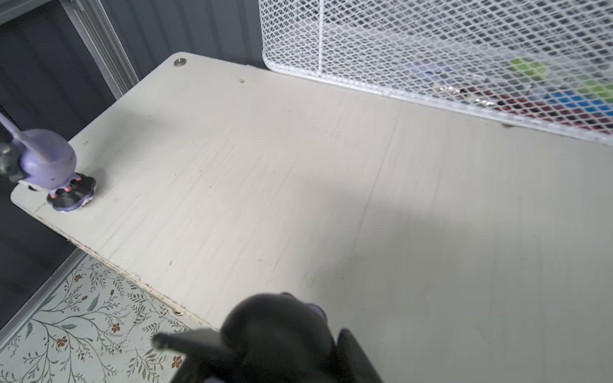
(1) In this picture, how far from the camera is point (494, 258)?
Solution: approximately 6.3 inches
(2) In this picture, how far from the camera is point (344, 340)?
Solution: approximately 3.5 inches
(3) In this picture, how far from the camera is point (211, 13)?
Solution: approximately 15.6 inches
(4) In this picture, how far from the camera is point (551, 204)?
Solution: approximately 7.0 inches
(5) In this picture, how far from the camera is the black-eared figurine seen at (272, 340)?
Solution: approximately 3.0 inches
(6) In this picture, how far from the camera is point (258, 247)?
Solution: approximately 6.4 inches
